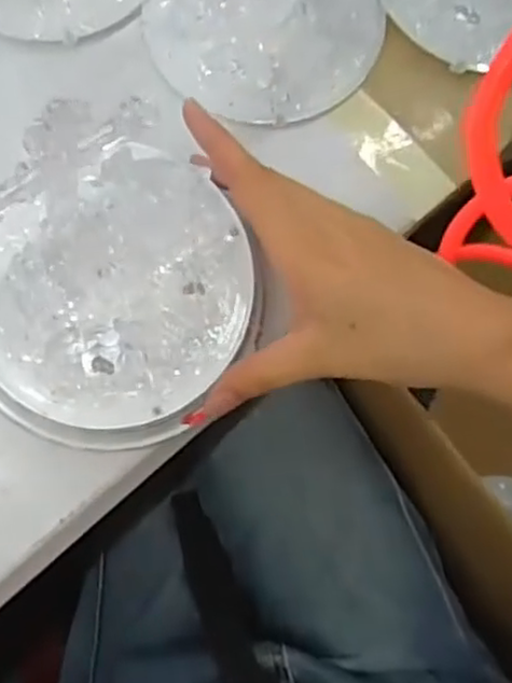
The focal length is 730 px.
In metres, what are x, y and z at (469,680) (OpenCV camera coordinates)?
(0.129, 0.212, 0.502)

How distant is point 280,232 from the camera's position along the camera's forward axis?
0.304 meters

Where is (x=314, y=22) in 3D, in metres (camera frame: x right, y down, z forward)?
(0.029, -0.167, 0.378)

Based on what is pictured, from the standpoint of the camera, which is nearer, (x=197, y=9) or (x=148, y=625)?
(x=197, y=9)

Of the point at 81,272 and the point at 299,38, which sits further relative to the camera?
the point at 299,38

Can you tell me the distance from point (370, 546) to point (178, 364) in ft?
0.730

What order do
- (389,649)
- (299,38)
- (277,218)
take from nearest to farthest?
(277,218)
(299,38)
(389,649)

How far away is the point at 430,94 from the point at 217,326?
0.636 feet

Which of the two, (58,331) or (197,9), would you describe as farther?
(197,9)

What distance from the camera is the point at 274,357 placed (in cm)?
31.6

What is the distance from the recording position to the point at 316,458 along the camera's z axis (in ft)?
1.599

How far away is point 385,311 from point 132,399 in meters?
0.116

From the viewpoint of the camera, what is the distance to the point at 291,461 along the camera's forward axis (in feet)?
1.587

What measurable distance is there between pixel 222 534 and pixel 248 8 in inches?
13.58

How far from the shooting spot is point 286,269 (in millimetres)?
306

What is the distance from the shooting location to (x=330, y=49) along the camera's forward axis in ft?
1.260

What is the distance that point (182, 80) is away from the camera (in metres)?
0.386

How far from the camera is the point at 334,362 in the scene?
1.011ft

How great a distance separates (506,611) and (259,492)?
7.44 inches

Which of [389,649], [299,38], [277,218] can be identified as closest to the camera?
[277,218]

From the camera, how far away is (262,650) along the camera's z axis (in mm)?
479

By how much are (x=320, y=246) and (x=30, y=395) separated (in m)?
0.142

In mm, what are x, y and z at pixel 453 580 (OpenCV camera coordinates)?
(134, 166, 554)
